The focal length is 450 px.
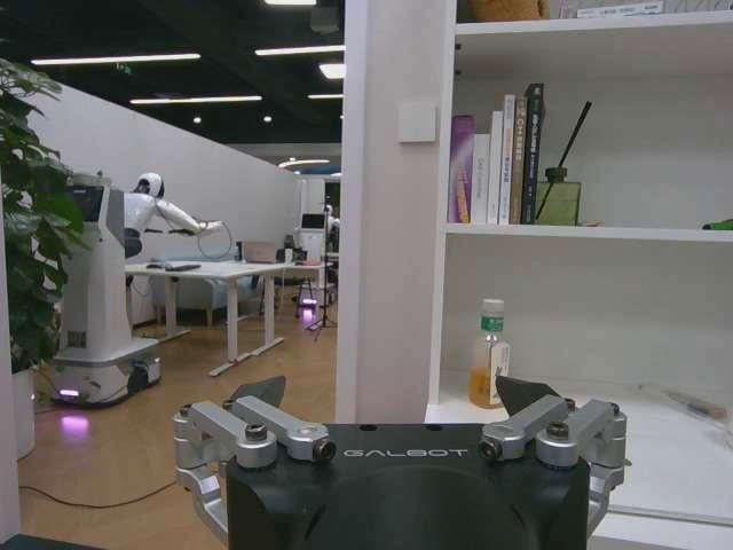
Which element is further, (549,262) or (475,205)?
(549,262)

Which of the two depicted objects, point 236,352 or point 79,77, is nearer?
point 236,352

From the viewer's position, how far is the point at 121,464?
2010 mm

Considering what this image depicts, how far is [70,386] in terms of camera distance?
8.343ft

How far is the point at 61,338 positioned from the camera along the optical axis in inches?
101.30

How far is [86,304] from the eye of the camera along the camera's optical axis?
253.1cm

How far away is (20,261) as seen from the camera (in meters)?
1.86

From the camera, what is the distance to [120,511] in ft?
5.54

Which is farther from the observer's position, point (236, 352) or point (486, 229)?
point (236, 352)

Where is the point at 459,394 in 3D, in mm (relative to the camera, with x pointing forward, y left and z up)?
(917, -188, -234)

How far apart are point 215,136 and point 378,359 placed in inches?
258.16

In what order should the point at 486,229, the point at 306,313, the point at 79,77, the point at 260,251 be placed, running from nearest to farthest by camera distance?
the point at 486,229 → the point at 260,251 → the point at 306,313 → the point at 79,77

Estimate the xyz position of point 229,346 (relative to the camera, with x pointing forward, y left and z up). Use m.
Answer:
(3.413, 1.046, -0.506)

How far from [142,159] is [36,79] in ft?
8.88

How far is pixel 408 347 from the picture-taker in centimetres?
110.8

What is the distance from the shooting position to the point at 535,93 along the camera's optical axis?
81.2 cm

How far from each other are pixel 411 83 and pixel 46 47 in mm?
7701

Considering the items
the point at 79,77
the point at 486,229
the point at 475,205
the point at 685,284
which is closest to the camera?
the point at 486,229

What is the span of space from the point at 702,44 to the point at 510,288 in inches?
22.14

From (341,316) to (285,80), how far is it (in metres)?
6.32

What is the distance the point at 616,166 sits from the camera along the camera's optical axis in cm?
96.9

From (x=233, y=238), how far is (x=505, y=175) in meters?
5.41

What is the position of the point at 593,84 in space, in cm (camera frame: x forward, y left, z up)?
(95.9, -48.6, 42.0)
